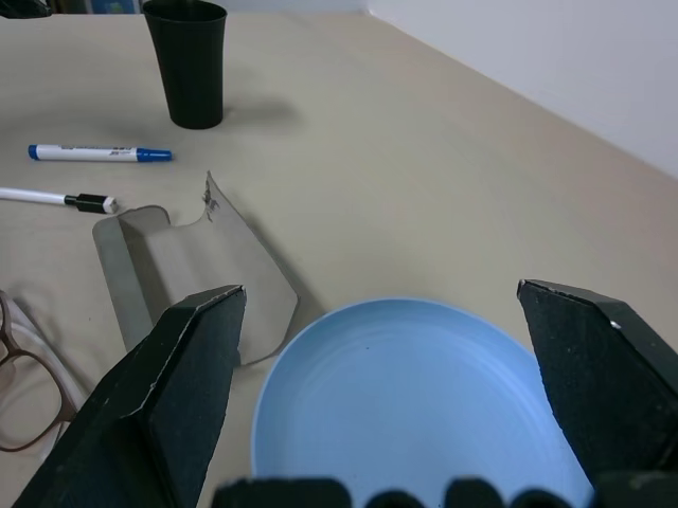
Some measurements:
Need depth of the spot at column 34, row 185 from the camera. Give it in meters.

Around 0.349 meters.

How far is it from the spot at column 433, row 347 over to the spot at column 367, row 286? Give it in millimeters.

Around 74 millimeters.

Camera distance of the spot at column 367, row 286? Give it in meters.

Around 0.325 meters.

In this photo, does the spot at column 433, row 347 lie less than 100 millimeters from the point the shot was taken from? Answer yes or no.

No.

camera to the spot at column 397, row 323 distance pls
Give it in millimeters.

Around 278 millimeters.

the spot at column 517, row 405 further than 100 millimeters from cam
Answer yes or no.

Yes.

